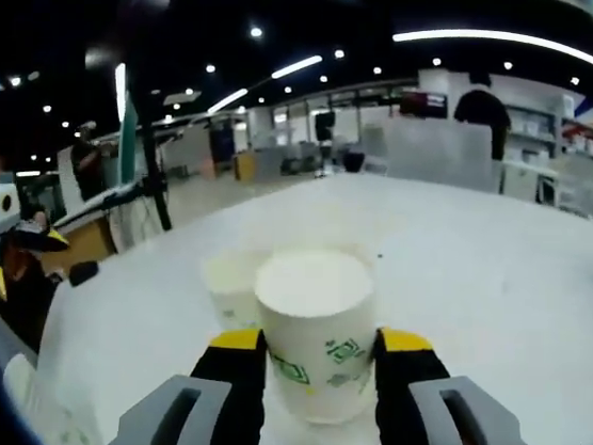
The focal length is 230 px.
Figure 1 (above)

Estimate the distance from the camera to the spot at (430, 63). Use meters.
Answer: 3.27 m
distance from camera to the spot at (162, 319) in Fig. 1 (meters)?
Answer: 0.24 m
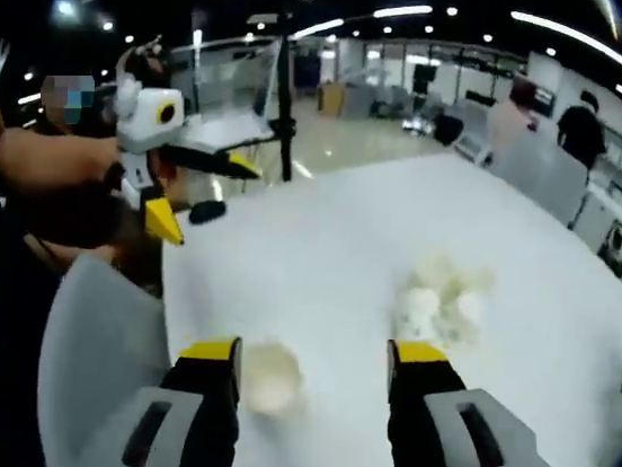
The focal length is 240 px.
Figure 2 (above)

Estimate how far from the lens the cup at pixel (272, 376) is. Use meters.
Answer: 0.19 m
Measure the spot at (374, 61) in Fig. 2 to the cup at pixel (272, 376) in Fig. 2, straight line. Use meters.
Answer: 5.97 m
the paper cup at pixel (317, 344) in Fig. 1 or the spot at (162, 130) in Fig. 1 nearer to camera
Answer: the paper cup at pixel (317, 344) in Fig. 1
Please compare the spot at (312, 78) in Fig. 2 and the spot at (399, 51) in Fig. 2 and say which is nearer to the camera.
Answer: the spot at (399, 51) in Fig. 2
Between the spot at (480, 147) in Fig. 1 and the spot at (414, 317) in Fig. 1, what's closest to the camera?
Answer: the spot at (414, 317) in Fig. 1
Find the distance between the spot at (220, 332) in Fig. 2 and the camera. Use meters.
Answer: 0.31 m
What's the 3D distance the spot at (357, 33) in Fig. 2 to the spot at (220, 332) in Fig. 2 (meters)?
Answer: 6.16 m
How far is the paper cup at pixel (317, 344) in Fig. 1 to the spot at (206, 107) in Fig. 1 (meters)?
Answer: 6.55 m
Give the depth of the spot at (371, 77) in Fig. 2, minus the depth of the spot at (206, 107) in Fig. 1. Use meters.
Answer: -0.69 m
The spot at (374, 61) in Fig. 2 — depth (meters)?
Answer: 4.29 m
